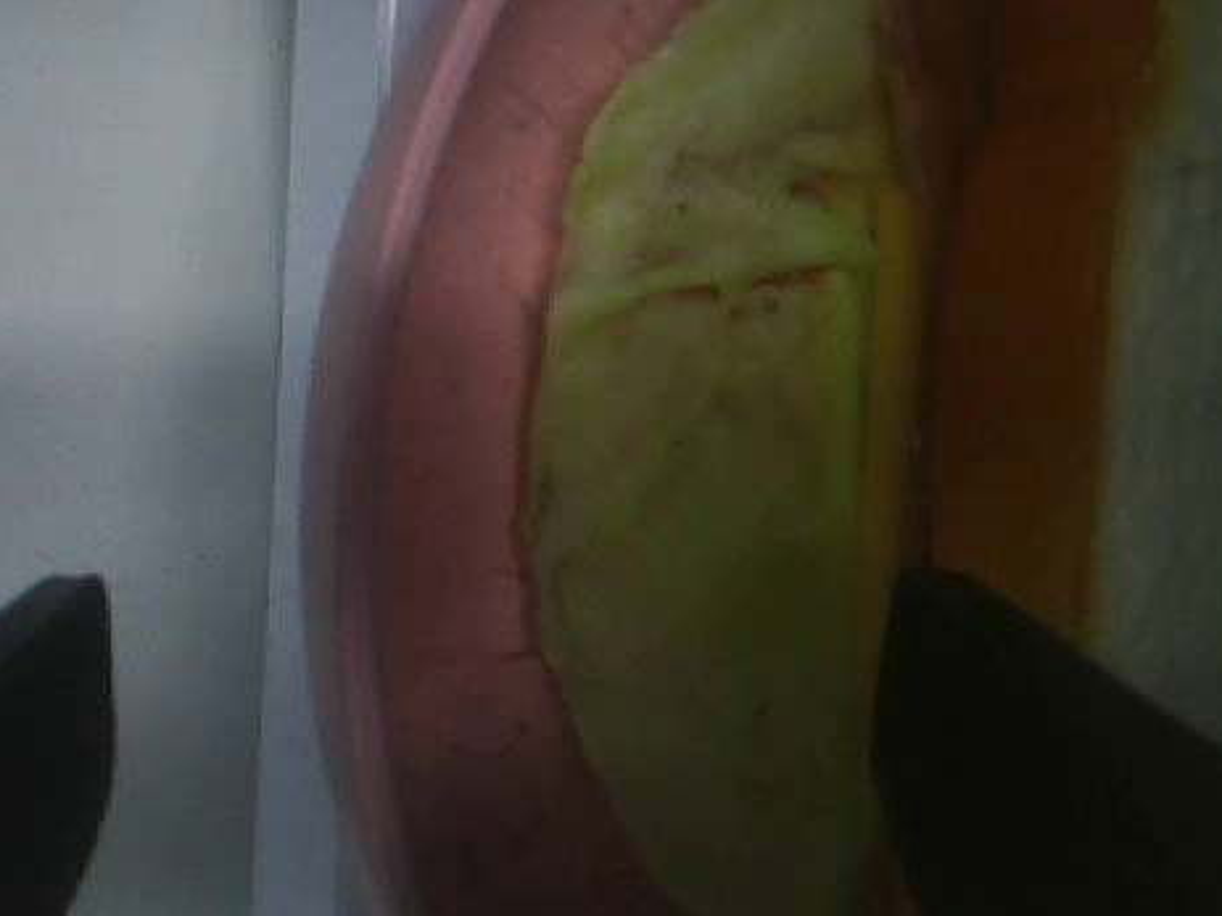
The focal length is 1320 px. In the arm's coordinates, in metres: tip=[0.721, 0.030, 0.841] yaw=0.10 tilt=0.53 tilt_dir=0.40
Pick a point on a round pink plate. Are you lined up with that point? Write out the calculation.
Round pink plate: pixel (450, 619)
Going straight down, the gripper lands at: (184, 417)
Offset right in the image ~ 0.011 m
Offset up in the image ~ -0.009 m
Image right, in the arm's axes = (cos(yaw), sin(yaw)) = (cos(0.10), sin(0.10)) = (0.995, 0.100)
Image up, in the arm's axes = (-sin(yaw), cos(yaw)) = (-0.100, 0.995)
Move = offset right * image right + offset up * image up = 0.011 * (0.995, 0.100) + (-0.009) * (-0.100, 0.995) = (0.012, -0.008) m
Goal = tip + move = (0.721, 0.030) + (0.012, -0.008) = (0.733, 0.022) m
Distance to move = sqrt(0.012**2 + (-0.008)**2) = 0.014 m
Lined up (within 0.02 m)? 0.014 < 0.02, so yes
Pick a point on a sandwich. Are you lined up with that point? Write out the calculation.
Sandwich: pixel (764, 381)
Going straight down, the gripper lands at: (184, 417)
Offset right in the image ~ 0.052 m
Offset up in the image ~ 0.015 m
Image right, in the arm's axes = (cos(yaw), sin(yaw)) = (cos(0.10), sin(0.10)) = (0.995, 0.100)
Image up, in the arm's axes = (-sin(yaw), cos(yaw)) = (-0.100, 0.995)
Move = offset right * image right + offset up * image up = 0.052 * (0.995, 0.100) + 0.015 * (-0.100, 0.995) = (0.050, 0.020) m
Goal = tip + move = (0.721, 0.030) + (0.050, 0.020) = (0.771, 0.050) m
Distance to move = sqrt(0.050**2 + 0.020**2) = 0.054 m
Lined up (within 0.02 m)? 0.054 >= 0.02, so no
